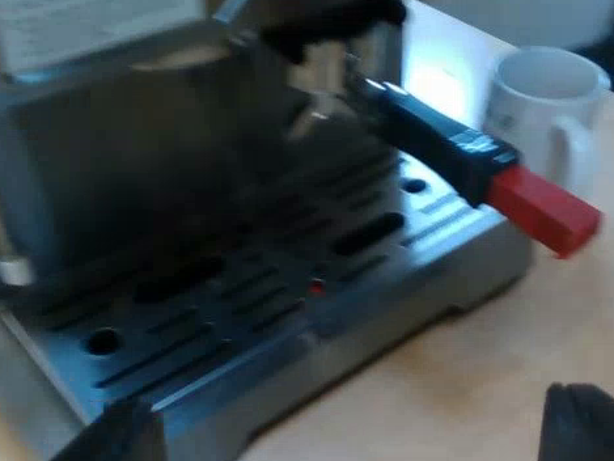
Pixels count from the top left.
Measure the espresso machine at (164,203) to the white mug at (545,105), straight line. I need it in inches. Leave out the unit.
10.2
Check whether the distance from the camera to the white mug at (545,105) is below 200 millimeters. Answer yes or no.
no
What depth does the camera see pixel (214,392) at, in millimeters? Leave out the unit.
383
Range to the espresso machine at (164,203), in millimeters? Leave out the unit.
463
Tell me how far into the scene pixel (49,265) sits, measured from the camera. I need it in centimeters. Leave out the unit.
43.1
